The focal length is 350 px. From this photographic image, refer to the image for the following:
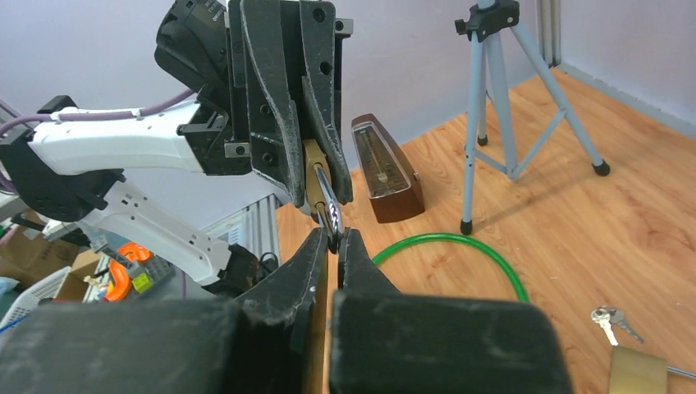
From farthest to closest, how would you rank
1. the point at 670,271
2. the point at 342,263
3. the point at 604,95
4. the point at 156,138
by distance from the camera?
the point at 604,95, the point at 670,271, the point at 156,138, the point at 342,263

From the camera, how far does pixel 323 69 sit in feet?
0.661

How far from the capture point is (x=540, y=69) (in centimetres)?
44.5

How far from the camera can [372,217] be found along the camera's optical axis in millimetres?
701

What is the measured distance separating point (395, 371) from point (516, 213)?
60.8cm

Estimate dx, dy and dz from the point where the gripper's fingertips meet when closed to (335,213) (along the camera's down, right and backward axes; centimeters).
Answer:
(-0.9, 0.2, -1.1)

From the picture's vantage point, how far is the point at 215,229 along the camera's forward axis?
89.2 centimetres

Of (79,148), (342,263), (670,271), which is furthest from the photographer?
(670,271)

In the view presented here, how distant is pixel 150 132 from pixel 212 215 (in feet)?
1.922

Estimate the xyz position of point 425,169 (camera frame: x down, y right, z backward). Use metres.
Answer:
(-0.053, 0.167, -0.727)

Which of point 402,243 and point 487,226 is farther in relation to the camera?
point 402,243

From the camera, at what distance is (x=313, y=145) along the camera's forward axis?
17.6 centimetres

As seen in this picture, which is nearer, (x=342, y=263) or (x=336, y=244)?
(x=342, y=263)

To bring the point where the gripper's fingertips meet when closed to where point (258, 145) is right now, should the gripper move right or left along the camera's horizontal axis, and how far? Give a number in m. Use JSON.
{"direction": "left", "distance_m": 0.047}

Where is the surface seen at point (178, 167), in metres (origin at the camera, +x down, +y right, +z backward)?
(-0.028, -0.169, -0.357)

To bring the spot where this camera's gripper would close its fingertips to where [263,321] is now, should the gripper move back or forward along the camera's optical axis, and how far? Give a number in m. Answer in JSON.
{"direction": "back", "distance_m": 0.107}

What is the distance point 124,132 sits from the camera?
344 millimetres

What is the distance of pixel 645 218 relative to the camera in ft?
1.584

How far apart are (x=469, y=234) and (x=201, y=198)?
0.618 m

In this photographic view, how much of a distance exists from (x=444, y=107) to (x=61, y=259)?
298.6 centimetres

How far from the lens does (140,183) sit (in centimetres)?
79.2

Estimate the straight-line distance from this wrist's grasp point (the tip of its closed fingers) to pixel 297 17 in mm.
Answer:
131

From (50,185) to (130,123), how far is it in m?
0.133

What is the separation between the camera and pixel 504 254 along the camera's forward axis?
53.5cm

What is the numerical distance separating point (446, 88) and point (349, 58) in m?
0.241

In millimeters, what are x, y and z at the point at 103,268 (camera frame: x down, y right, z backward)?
(212, -693, -1004)

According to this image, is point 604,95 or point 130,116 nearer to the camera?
point 130,116
